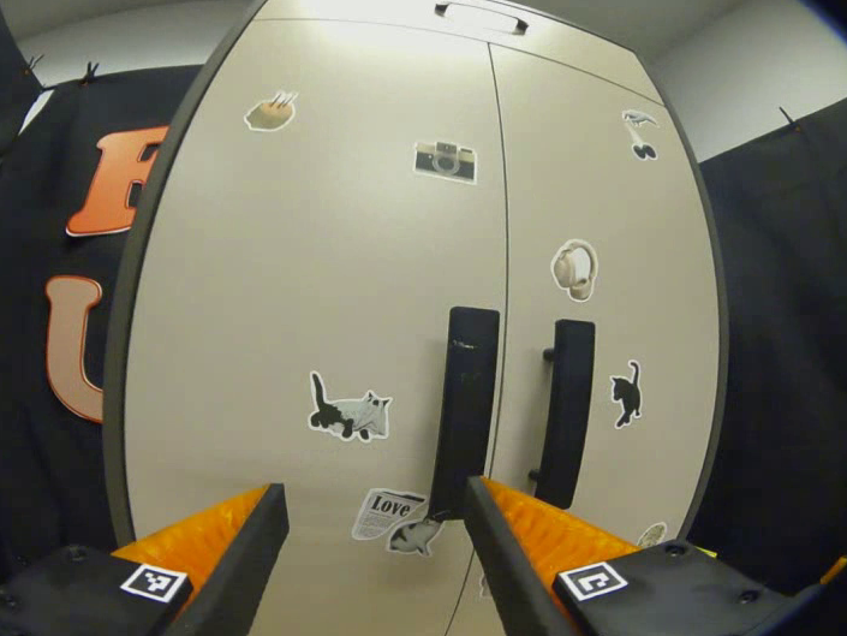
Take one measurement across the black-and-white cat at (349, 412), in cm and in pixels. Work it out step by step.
True size ≈ 5.4 cm
Edge pixels: (311, 399), (388, 426)
Size in the image = √((388 - 311)² + (426 - 399)²) = 82 px
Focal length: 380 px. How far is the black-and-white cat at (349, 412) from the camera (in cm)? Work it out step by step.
Distance = focal length × true size / size in the image = 380 × 5.4 / 82 = 25.0 cm
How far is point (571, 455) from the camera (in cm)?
20.3
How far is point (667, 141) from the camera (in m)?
0.301
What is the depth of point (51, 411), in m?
0.619
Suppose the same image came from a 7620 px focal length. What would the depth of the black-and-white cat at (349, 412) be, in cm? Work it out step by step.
Distance = focal length × true size / size in the image = 7620 × 5.4 / 82 = 501.8 cm
